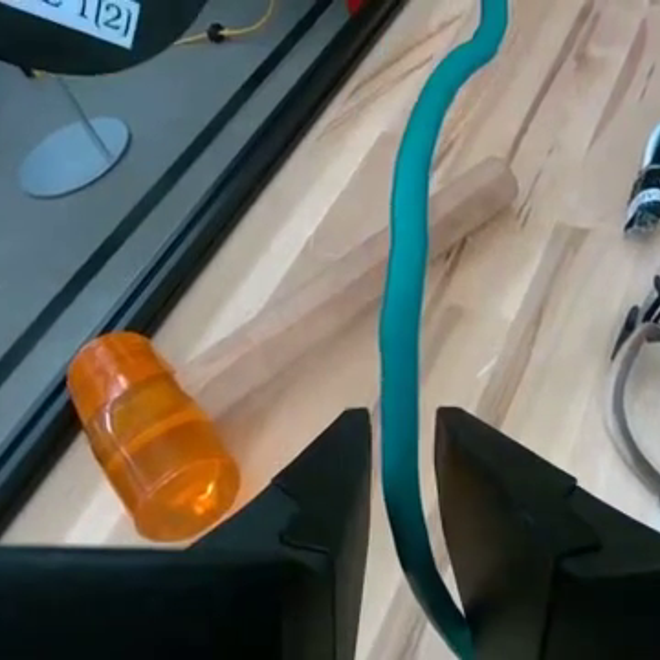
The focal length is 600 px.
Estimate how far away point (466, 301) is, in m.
0.304
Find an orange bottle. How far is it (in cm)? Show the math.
Location: (169, 466)
Edge pixels: (101, 463), (197, 406)
Apparent size = √((197 − 101)² + (463 − 406)²) = 112 px
Real size ≈ 4.6 cm
Distance = focal length × real size ÷ apparent size = 600 × 4.6 ÷ 112 = 24.6 cm
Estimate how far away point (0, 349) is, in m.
1.536
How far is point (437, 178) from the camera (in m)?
0.360
